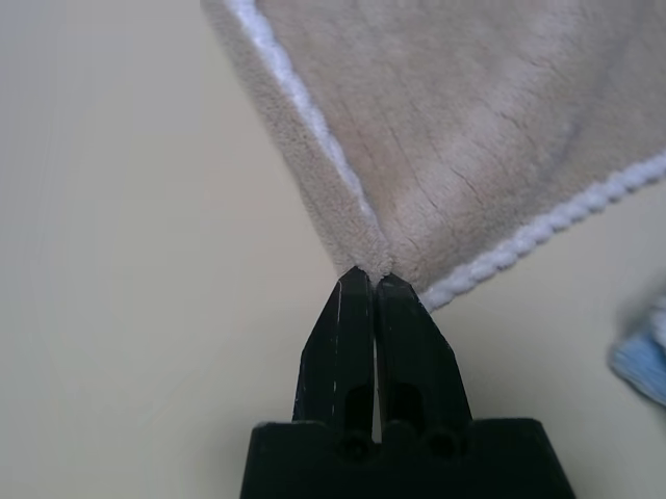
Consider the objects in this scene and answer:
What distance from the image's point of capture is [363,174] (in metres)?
0.147

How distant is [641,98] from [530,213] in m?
0.071

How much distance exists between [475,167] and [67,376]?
153 millimetres

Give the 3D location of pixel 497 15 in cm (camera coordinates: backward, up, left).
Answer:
(-16.4, 9.7, -6.9)

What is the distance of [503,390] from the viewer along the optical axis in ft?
0.464

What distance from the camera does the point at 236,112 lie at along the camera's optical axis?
15.4 centimetres

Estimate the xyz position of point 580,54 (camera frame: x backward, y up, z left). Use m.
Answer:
(-0.161, 0.079, -0.101)

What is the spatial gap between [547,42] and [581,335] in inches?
4.57

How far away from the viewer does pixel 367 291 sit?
112 mm

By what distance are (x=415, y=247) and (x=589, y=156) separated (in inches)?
3.16

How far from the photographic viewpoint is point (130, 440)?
0.125m

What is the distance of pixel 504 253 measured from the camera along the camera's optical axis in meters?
0.143

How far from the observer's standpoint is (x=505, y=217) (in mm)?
145

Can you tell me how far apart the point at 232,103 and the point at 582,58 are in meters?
0.139

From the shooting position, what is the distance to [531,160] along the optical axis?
149mm

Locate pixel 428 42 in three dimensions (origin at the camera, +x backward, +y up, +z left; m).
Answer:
(-0.161, 0.084, -0.040)

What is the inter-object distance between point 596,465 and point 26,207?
0.703 ft

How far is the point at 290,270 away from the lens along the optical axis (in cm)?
14.2
